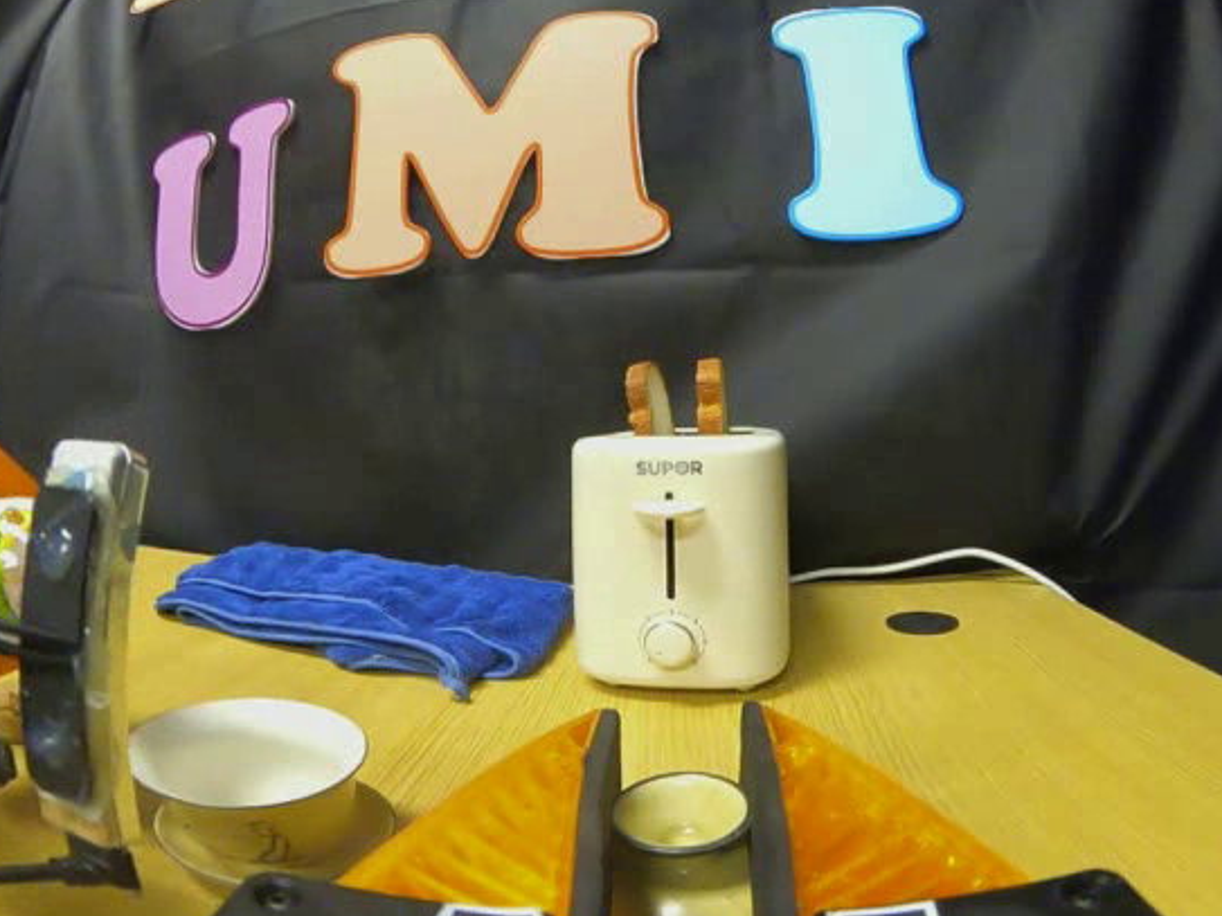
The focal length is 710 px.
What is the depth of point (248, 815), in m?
0.16
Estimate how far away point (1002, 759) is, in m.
0.29
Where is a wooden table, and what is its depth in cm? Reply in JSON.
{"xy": [1160, 793], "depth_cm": 22.2}
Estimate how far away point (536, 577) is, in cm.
77.6
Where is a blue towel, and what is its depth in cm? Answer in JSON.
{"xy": [372, 615], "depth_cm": 46.8}
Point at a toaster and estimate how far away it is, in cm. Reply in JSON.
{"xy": [683, 557], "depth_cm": 40.6}
